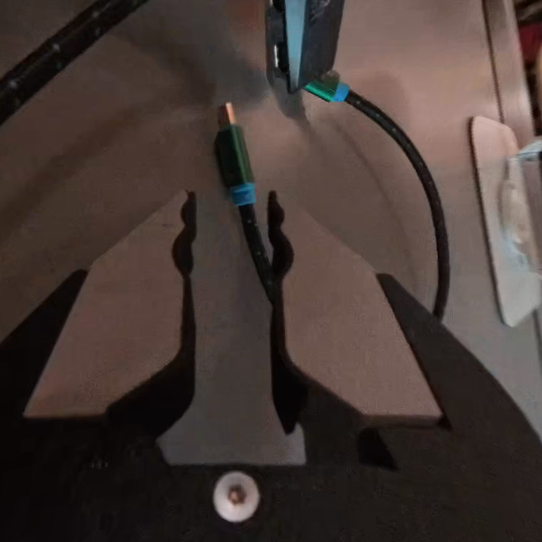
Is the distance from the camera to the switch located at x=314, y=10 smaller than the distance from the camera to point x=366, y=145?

Yep.

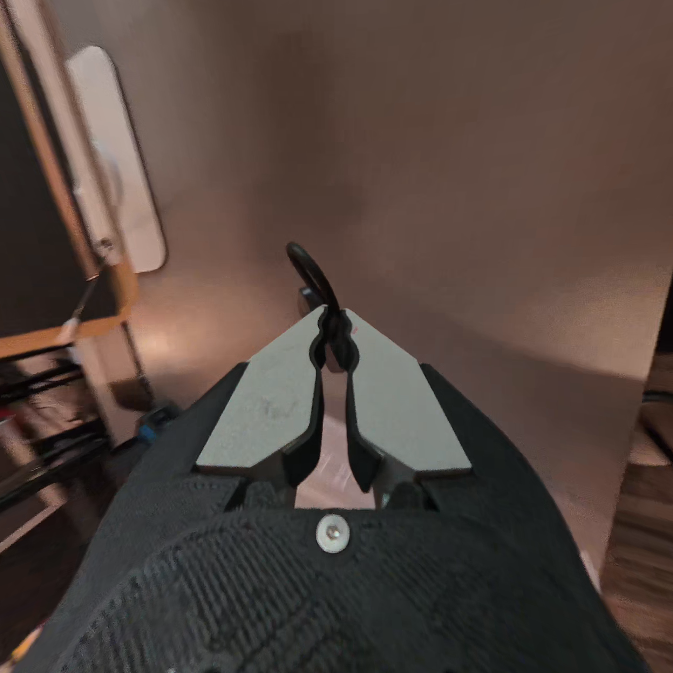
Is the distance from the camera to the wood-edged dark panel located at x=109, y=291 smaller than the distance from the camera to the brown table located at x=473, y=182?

Nope.

